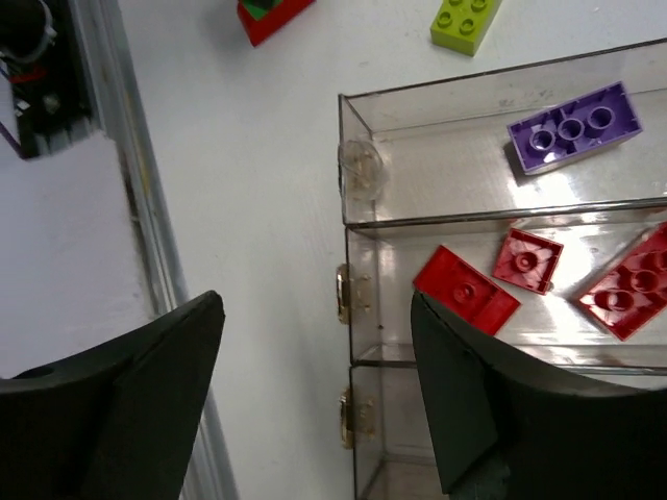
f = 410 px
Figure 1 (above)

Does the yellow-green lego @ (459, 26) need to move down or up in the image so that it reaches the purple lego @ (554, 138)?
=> Down.
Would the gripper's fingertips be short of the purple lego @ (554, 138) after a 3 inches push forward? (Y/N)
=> Y.
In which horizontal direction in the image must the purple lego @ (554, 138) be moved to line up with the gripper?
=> Left.
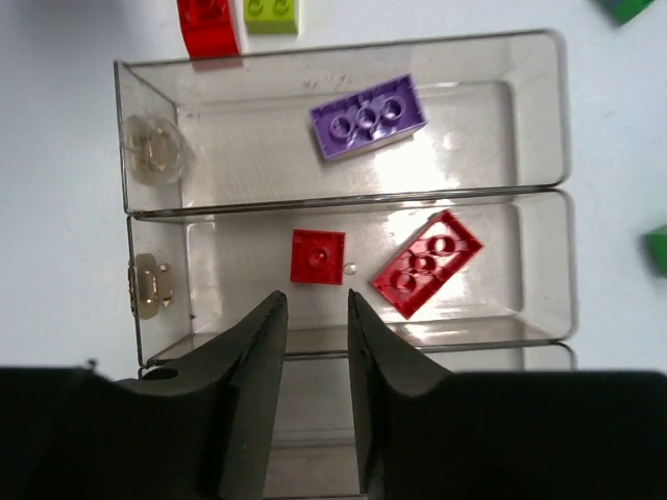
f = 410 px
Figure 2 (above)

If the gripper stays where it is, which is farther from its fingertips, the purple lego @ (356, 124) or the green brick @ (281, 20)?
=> The green brick.
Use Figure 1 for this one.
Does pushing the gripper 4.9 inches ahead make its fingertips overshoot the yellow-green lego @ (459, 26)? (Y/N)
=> N.
